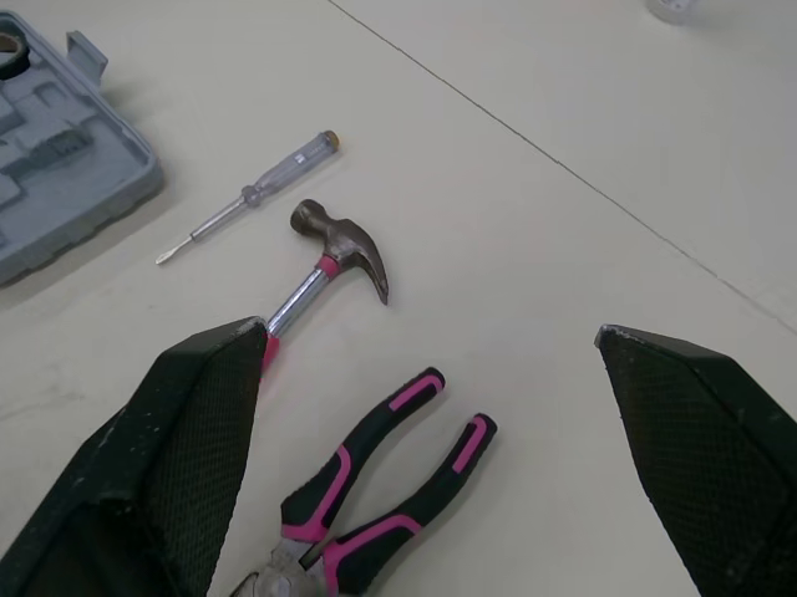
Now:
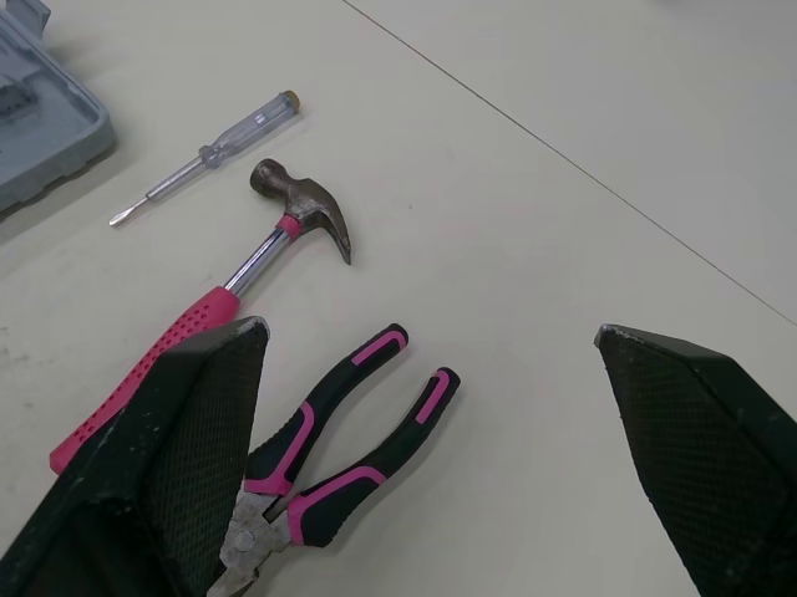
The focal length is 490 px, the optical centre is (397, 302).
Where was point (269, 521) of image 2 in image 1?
[305, 568]
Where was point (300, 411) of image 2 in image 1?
[337, 455]
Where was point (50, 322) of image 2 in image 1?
[98, 359]
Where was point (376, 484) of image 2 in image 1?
[412, 533]
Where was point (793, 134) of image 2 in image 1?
out of view
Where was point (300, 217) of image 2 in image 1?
[339, 258]
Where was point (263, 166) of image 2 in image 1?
[303, 206]
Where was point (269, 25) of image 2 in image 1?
[310, 65]
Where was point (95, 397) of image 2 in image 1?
hidden
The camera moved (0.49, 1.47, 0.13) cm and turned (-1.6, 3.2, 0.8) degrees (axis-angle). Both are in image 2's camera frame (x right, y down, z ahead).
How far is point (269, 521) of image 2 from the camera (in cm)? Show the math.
Same point in image 1: (305, 568)
Lens distortion: small
Without the rotation = (305, 568) rotated by (1.6, -3.2, -0.8) degrees = (282, 555)
Parallax in y = 555 − 521 = 34 px
Pixels from centre = 555 − 302 = 253 px
Depth = (focal length × move down − pixels from centre × move ahead) / parallax = (490 × 1.47 − 253 × 0.13) / 34 = (720.3 − 32.89) / 34 = 687.41 / 34 = 20.2 cm
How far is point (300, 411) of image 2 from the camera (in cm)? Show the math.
Same point in image 1: (337, 455)
Lens distortion: small
Without the rotation = (337, 455) rotated by (1.6, -3.2, -0.8) degrees = (312, 442)
Parallax in y = 442 − 411 = 31 px
Pixels from centre = 442 − 302 = 140 px
Depth = (focal length × move down − pixels from centre × move ahead) / parallax = (490 × 1.47 − 140 × 0.13) / 31 = (720.3 − 18.2) / 31 = 702.1 / 31 = 22.6 cm
